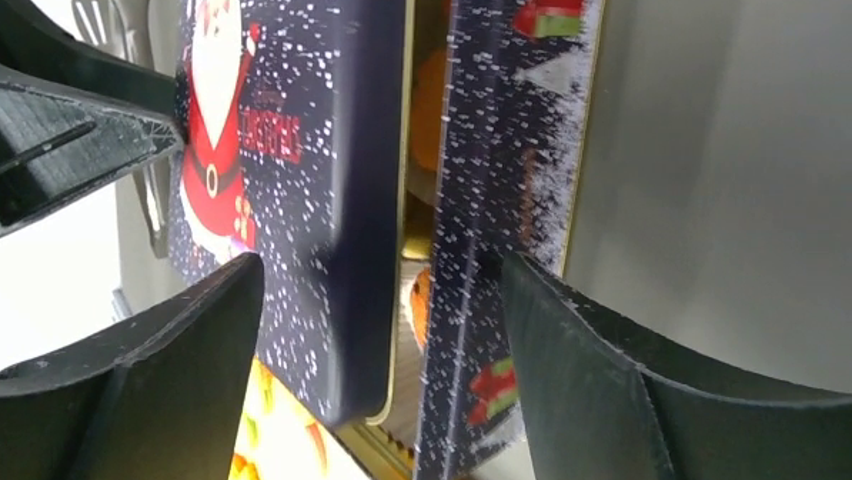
Is the lid at <296, 56> left or right of the robot hand? Reply in plain English.
Left, no doubt.
From the tips of the fingers, how far forward along the approach axis is the lid at <296, 56>? Reply in plain English.
4.5cm from the fingertips.
